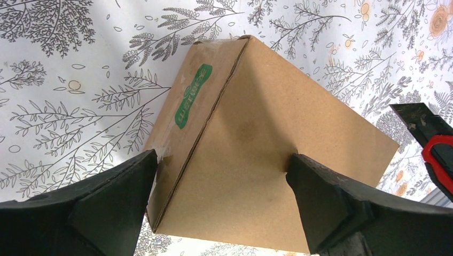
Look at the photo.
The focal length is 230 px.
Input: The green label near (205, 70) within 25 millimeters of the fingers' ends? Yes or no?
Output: No.
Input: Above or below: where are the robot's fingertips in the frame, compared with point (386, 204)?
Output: Above.
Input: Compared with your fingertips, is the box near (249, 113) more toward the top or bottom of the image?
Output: Top.
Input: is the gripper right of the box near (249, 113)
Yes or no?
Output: No.
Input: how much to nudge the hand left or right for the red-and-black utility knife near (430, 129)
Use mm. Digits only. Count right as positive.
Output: +132
